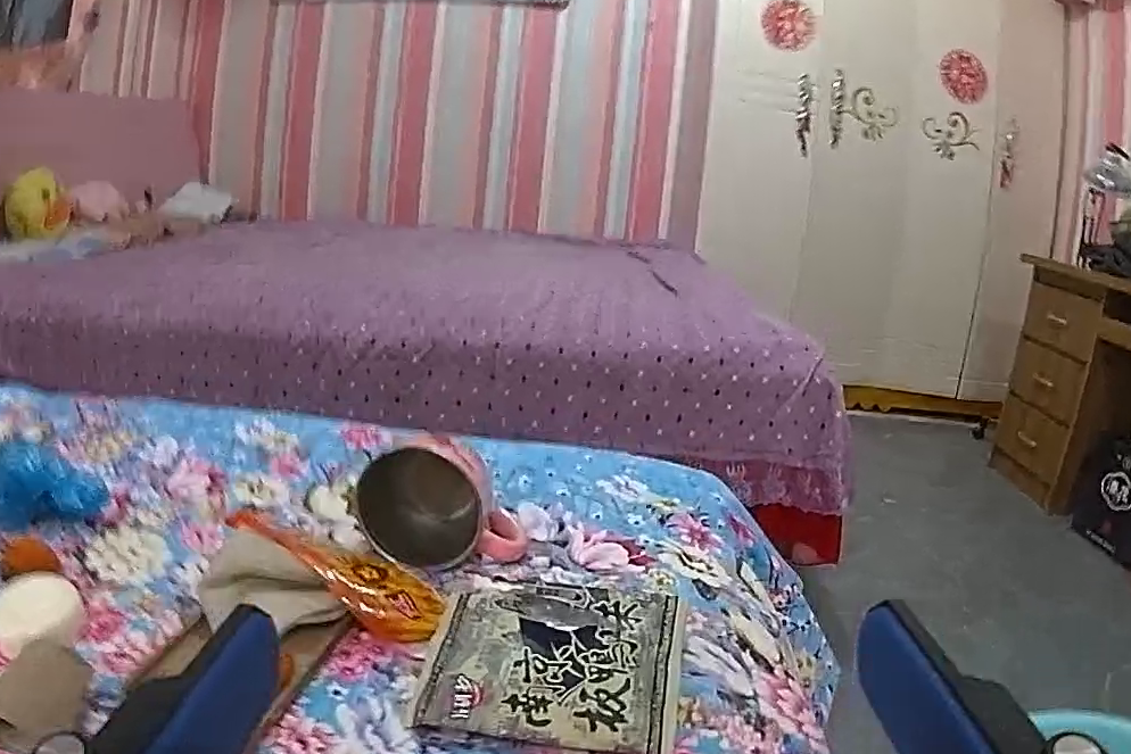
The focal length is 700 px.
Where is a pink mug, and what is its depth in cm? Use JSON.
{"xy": [427, 507], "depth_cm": 43.9}
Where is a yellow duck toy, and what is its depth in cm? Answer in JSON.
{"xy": [35, 209], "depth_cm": 154.4}
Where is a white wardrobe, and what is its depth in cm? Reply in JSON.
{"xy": [889, 50], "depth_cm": 218.5}
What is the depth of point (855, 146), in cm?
229.3
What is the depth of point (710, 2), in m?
2.463
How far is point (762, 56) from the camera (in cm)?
220.2
